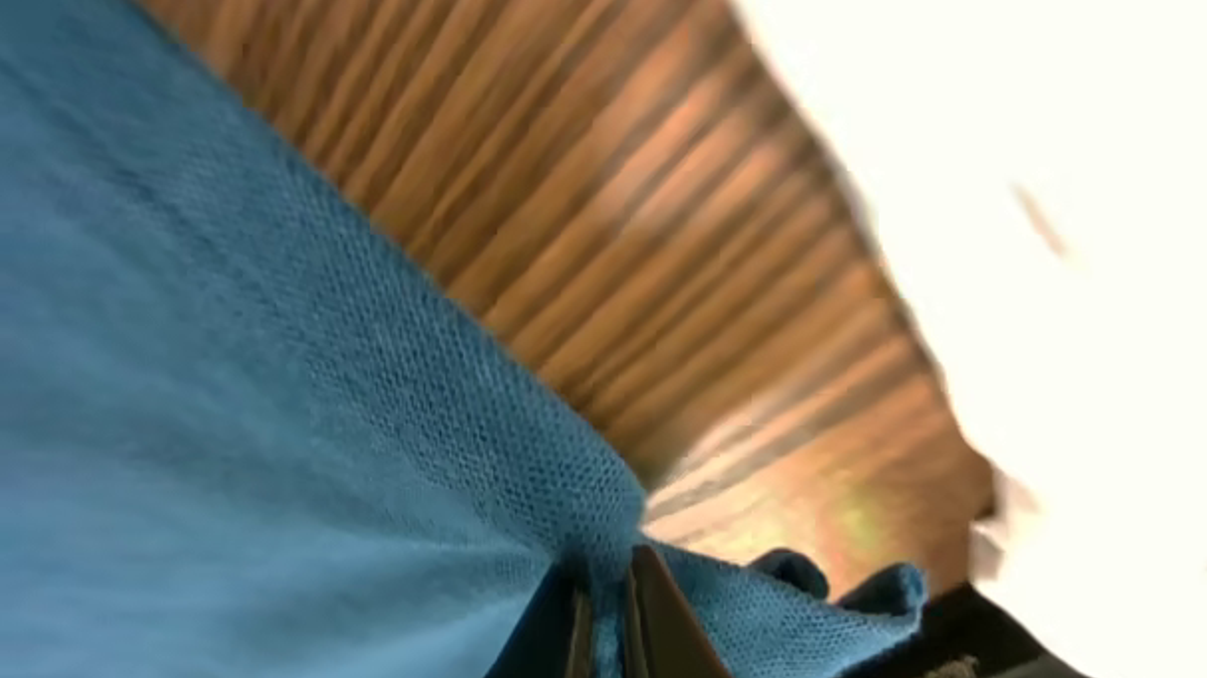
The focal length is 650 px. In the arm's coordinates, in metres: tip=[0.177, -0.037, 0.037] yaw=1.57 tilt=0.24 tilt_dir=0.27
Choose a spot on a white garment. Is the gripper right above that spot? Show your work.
White garment: at (1033, 110)
Going straight down, the gripper lands at: (604, 362)
Error right in the image ≈ 0.068 m
Error up in the image ≈ 0.053 m
Image right, in the arm's axes = (cos(yaw), sin(yaw)) = (cos(1.57), sin(1.57)) = (0.001, 1.000)
Image up, in the arm's axes = (-sin(yaw), cos(yaw)) = (-1.000, 0.001)
Move = error right × image right + error up × image up = 0.068 × (0.001, 1.000) + 0.053 × (-1.000, 0.001) = (-0.053, 0.068) m
Goal = tip + move = (0.177, -0.037) + (-0.053, 0.068) = (0.124, 0.031) m
Distance to move = √((-0.053)² + 0.068²) = 0.086 m
Lined up (within 0.02 m)? 0.086 ≥ 0.02, so no
